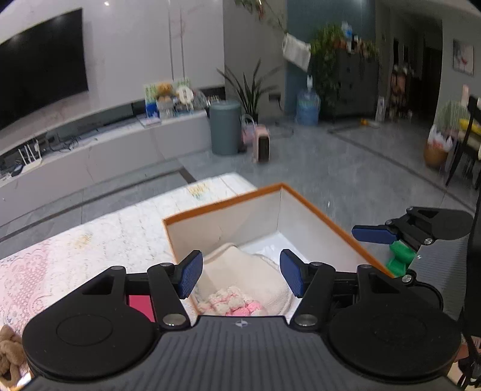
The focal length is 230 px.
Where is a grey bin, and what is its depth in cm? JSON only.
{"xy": [224, 113], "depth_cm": 153.4}
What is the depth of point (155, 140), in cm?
155.8
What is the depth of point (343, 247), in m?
0.28
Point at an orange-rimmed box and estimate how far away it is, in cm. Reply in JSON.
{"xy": [268, 220], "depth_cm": 41.5}
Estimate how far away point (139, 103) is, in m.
1.59
